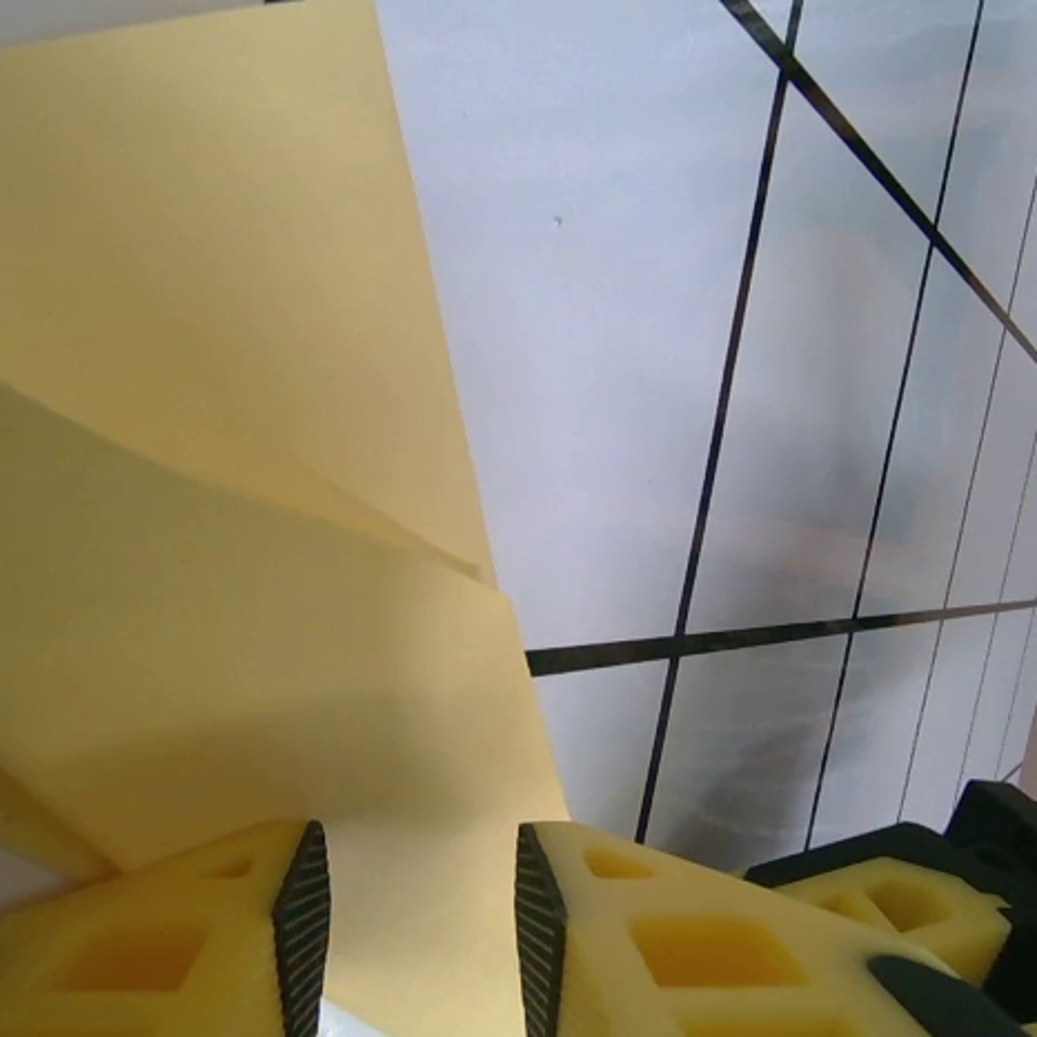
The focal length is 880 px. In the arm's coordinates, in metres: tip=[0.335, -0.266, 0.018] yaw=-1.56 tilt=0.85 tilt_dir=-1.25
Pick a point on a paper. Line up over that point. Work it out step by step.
Paper: pixel (145, 490)
Spot straight below the gripper: (369, 832)
Error right in the picture ≈ -0.025 m
Error up in the picture ≈ 0.042 m
Picture right, in the arm's axes = (cos(yaw), sin(yaw)) = (cos(-1.56), sin(-1.56)) = (0.011, -1.000)
Picture up, in the arm's axes = (-sin(yaw), cos(yaw)) = (1.000, 0.011)
Move = error right × picture right + error up × picture up = -0.025 × (0.011, -1.000) + 0.042 × (1.000, 0.011) = (0.042, 0.025) m
Goal = tip + move = (0.335, -0.266) + (0.042, 0.025) = (0.377, -0.241) m
Length of the move = √(0.042² + 0.025²) = 0.049 m
Already lined up (within 0.02 m)? 0.049 ≥ 0.02, so no
